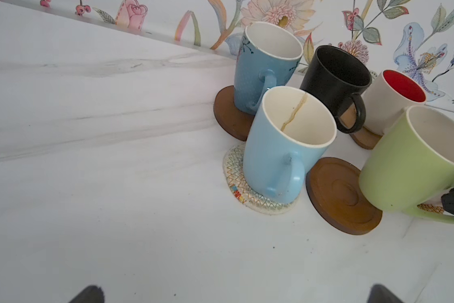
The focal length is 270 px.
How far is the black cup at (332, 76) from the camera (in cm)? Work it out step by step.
True size: about 10.0 cm
Edges: (313, 56), (366, 112)
Size in the image = sqrt((366 - 313)^2 + (112 - 56)^2) = 77 px
Distance from the camera = focal length * true size / size in the image = 270 * 10.0 / 77 = 35.1 cm
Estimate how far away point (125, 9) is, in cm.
48.7
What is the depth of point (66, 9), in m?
0.480
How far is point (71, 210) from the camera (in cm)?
26.1
